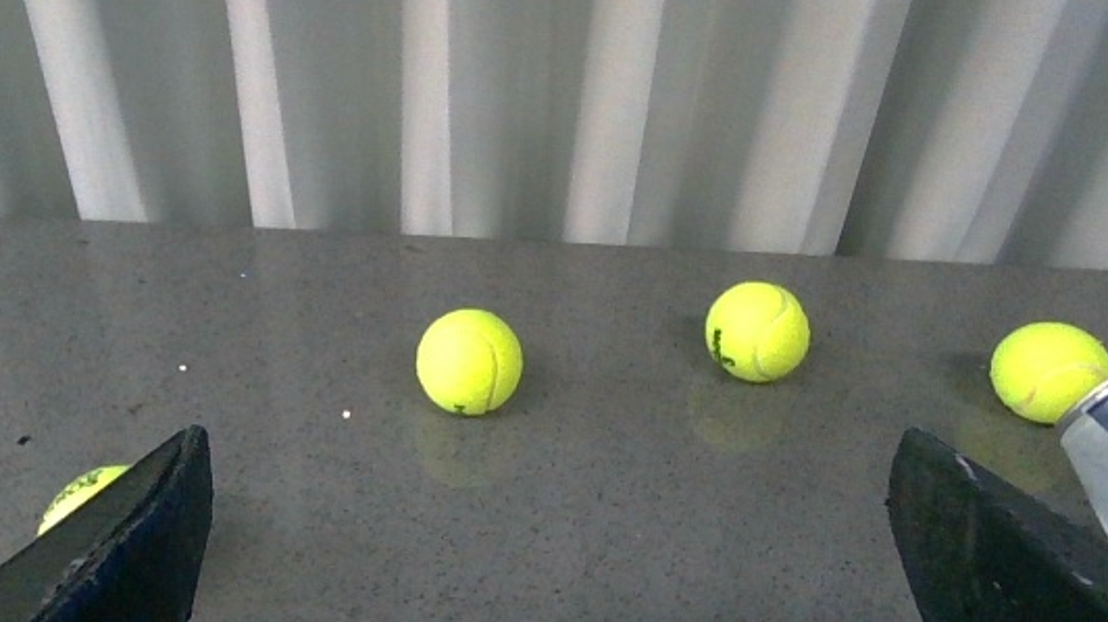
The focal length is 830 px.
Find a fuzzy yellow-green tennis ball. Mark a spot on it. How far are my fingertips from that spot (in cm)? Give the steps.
Where the fingertips would meet: pixel (540, 463), depth: about 10.2 cm
Fuzzy yellow-green tennis ball: pixel (1048, 365), depth: about 53.4 cm
Forward = object depth - fingertip depth = 53.4 - 10.2 = 43.2 cm
Right of the fingertips: about 36.8 cm
Down from the fingertips: about 2.8 cm
Distance = sqrt(forward^2 + right^2 + down^2) = sqrt(43.2^2 + 36.8^2 + 2.8^2) = 56.8 cm
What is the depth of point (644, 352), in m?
0.610
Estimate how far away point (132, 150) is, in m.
0.717
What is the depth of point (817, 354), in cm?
61.9
